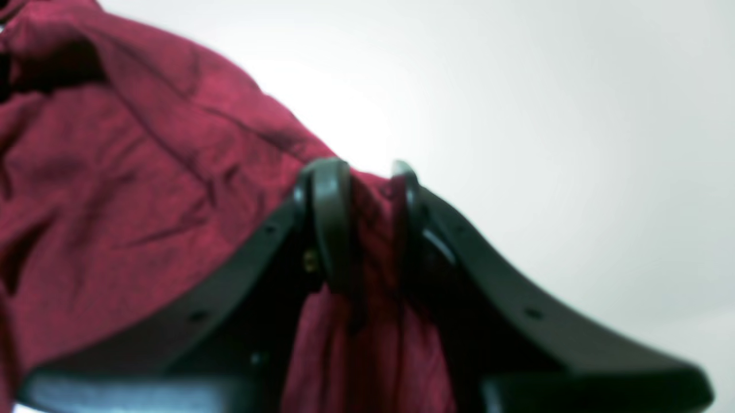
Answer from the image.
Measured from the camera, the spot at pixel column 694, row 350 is 11 cm away.
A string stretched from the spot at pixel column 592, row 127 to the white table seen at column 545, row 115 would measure 2 cm.
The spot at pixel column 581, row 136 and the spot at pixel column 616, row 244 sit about 5 cm from each other.
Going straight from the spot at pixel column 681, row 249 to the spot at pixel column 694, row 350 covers 4 cm.
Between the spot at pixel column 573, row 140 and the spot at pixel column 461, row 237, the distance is 9 cm.
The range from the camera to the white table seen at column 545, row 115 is 14 cm.
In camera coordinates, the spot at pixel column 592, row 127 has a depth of 13 cm.
